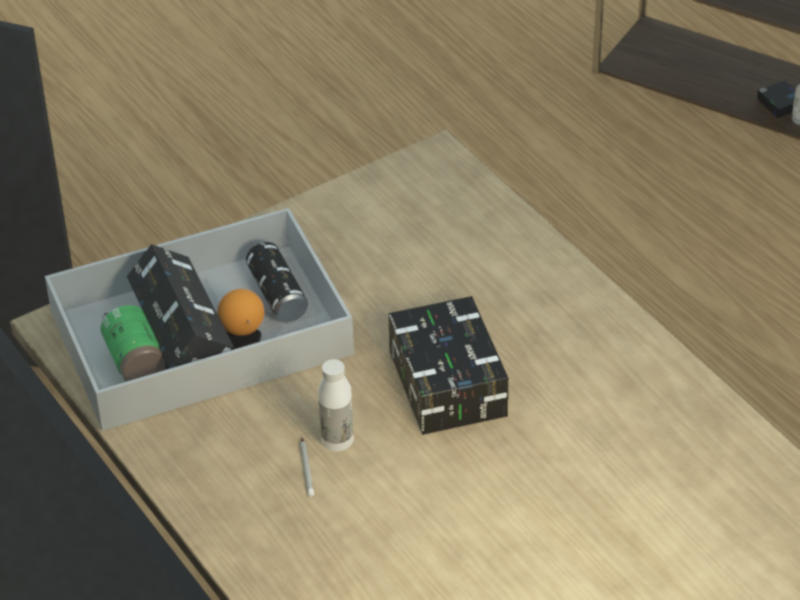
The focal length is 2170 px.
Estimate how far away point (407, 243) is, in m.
3.321
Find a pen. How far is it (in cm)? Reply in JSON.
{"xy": [306, 468], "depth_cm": 297.7}
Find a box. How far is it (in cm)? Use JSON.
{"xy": [448, 365], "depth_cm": 301.6}
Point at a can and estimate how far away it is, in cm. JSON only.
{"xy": [276, 282], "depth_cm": 318.2}
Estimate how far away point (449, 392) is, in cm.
298.4
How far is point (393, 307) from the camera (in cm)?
321.8
